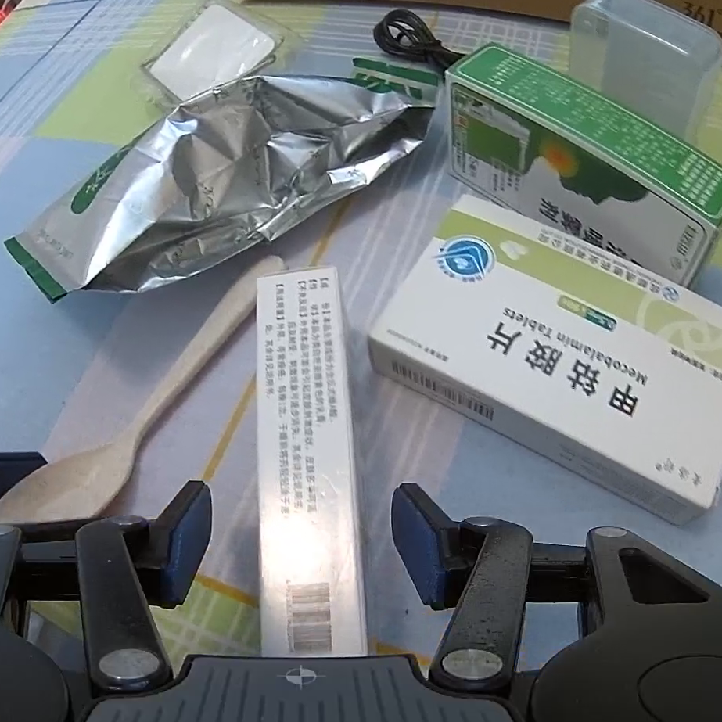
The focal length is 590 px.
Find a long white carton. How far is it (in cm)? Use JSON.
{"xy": [306, 440], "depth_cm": 15.6}
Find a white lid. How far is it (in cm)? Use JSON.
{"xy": [216, 49], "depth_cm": 26.9}
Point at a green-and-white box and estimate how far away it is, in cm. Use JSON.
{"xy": [583, 167], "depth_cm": 17.6}
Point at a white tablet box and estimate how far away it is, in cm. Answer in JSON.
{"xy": [568, 362], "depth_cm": 16.6}
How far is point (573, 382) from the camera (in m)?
0.163
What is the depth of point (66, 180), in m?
0.296
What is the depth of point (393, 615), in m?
0.165
